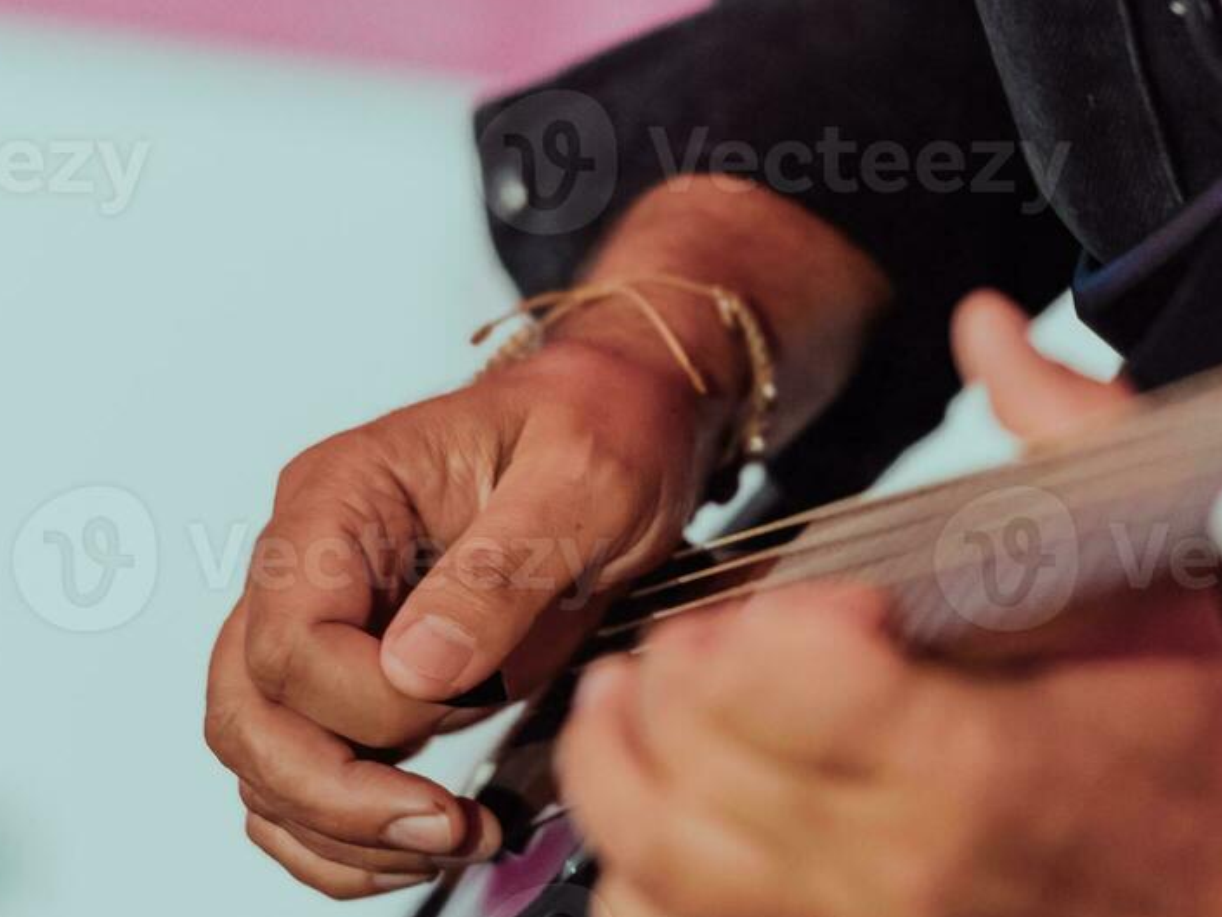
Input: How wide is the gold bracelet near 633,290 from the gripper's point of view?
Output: 2.9 inches
